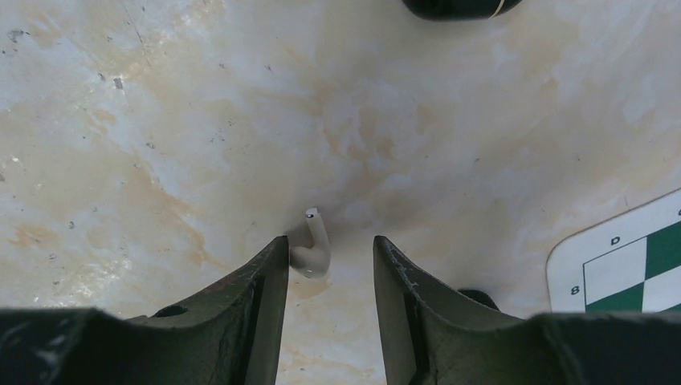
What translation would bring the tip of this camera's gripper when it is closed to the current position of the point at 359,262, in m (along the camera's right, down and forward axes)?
(0.013, 0.012, 0.016)

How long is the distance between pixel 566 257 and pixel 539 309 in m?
0.038

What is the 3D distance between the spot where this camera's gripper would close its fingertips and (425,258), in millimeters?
51

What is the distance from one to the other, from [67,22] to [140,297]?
0.111 meters

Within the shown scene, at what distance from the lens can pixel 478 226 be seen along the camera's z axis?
0.166 meters

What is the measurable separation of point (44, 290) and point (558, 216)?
23.6cm

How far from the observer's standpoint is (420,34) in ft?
0.398

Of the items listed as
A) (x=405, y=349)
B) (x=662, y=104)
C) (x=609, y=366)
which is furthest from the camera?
(x=662, y=104)

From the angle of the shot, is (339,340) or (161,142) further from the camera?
(339,340)

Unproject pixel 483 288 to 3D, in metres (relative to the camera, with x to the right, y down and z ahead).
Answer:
(0.077, 0.050, 0.187)

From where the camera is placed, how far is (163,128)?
0.400 feet

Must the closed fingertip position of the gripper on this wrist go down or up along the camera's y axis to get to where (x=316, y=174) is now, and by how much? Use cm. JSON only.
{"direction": "up", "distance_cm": 2.9}

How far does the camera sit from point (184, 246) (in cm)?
14.6

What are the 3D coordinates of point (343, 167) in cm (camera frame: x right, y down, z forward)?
(0.1, -1.1, 14.0)

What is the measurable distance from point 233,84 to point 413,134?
7.0cm

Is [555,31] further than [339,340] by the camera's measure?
No

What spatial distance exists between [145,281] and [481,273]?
162mm

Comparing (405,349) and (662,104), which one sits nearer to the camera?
(405,349)

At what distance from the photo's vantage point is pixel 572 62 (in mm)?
135

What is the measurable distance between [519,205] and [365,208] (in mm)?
75

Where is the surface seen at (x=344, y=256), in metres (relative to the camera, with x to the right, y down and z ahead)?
(0.002, 0.028, 0.161)

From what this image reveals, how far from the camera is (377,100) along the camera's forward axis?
130 millimetres

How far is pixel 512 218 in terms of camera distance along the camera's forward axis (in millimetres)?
167

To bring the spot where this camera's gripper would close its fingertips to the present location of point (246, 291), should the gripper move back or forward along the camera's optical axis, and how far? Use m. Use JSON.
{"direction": "back", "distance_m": 0.063}

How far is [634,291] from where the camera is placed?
207mm

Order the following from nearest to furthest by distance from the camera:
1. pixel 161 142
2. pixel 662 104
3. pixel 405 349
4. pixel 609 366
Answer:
pixel 609 366 < pixel 405 349 < pixel 161 142 < pixel 662 104

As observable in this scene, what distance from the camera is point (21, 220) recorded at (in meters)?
0.129
